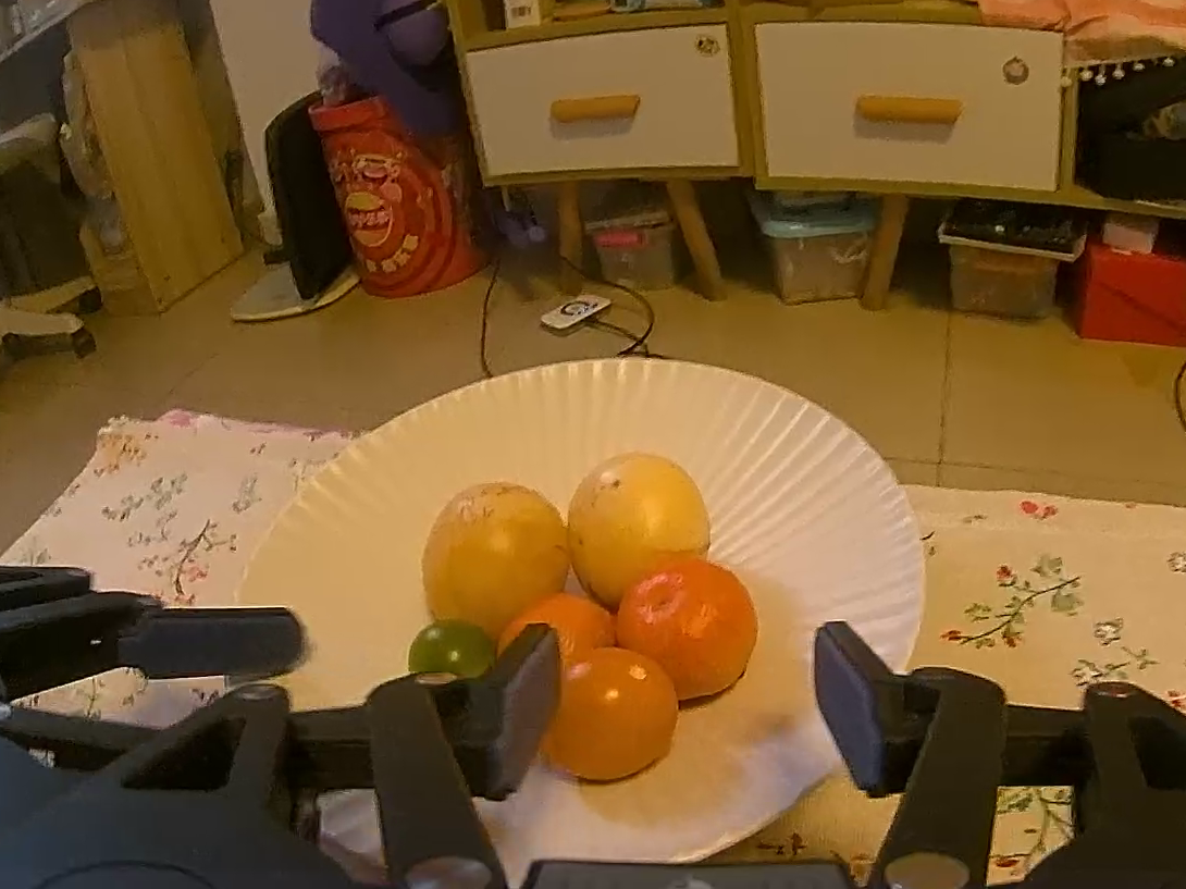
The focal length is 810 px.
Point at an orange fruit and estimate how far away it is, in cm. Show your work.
Pixel: (690, 615)
Opposite edges: (643, 578), (744, 670)
Size in pixels = sqrt((744 - 643)**2 + (670 - 578)**2) = 137 px
Real size ~ 3.6 cm
Distance from the camera = focal length * real size / size in pixels = 810 * 3.6 / 137 = 21.3 cm
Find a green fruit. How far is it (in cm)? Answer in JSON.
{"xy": [460, 649], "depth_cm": 21.4}
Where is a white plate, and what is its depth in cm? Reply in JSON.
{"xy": [811, 517], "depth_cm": 25.2}
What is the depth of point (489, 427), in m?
0.30
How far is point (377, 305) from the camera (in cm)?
126.8
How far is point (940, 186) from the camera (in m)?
0.91
